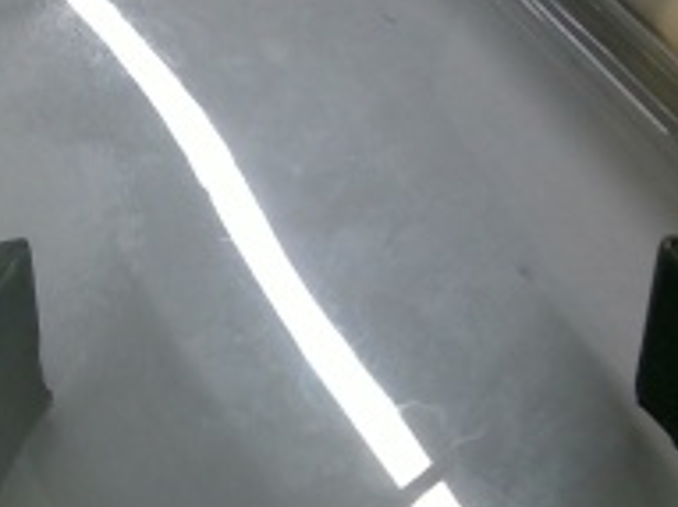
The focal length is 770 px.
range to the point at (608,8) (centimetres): 14.3
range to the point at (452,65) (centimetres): 13.7
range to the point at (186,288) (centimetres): 11.2
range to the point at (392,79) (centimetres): 13.4
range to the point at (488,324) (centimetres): 11.4
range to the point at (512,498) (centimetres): 10.3
